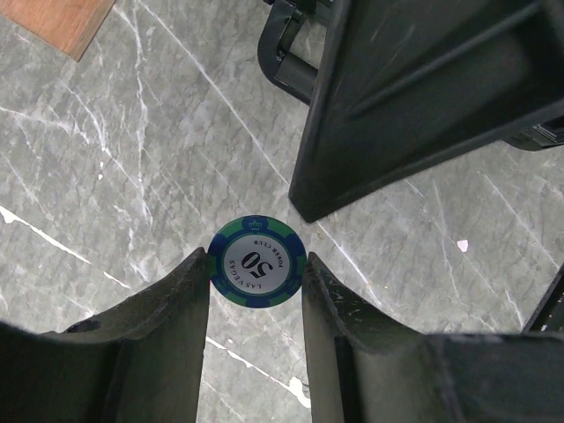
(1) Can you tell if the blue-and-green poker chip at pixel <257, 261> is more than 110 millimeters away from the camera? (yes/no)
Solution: Yes
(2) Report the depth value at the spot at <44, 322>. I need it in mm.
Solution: ~323 millimeters
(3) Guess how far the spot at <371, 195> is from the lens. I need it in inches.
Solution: ~12 inches
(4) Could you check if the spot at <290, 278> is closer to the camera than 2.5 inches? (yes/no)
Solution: No
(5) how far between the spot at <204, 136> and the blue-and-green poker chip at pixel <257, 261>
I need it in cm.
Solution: ~20 centimeters
